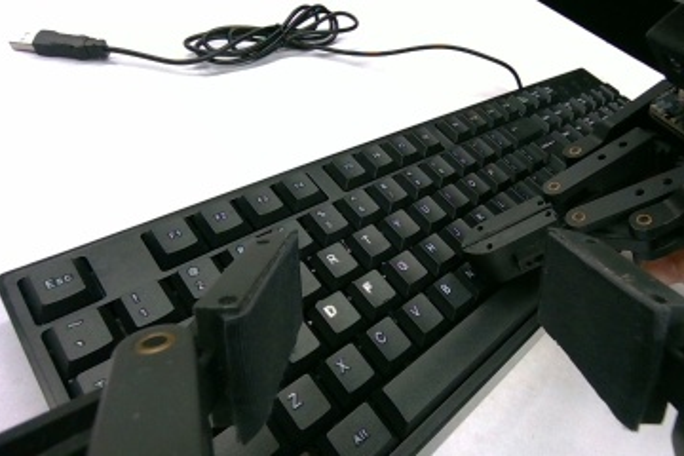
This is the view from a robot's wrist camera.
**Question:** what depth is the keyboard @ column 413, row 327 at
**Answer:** Depth: 16.1 centimetres.

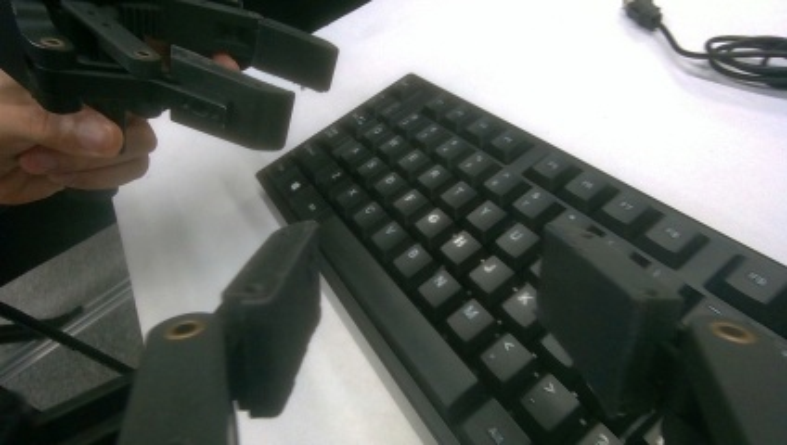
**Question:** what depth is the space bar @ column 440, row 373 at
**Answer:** Depth: 14.3 centimetres.

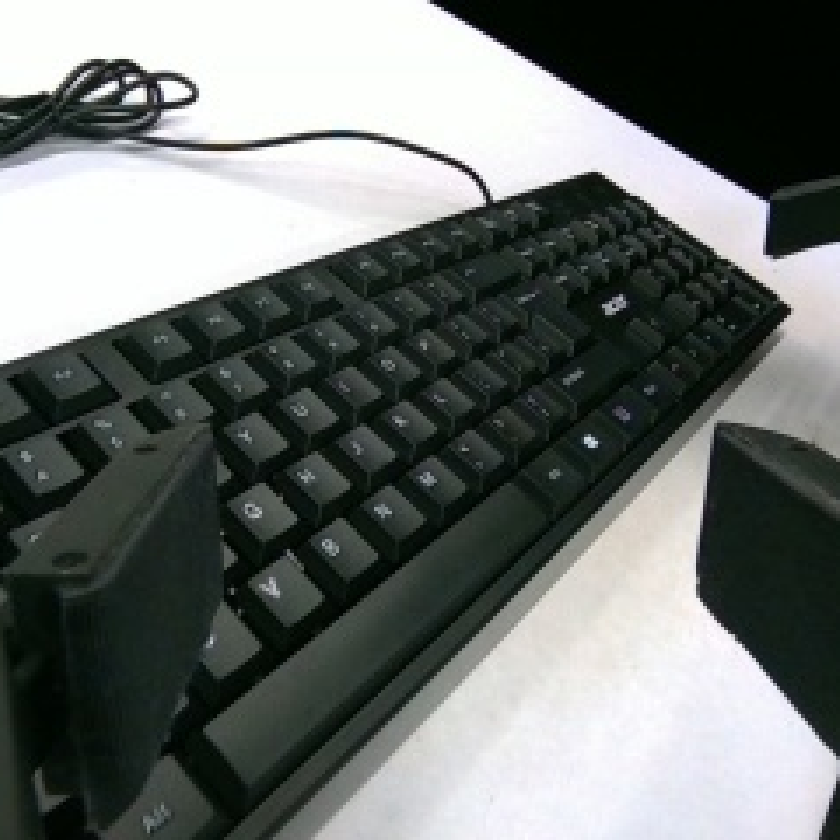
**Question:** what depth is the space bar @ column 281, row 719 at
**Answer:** Depth: 15.2 centimetres.

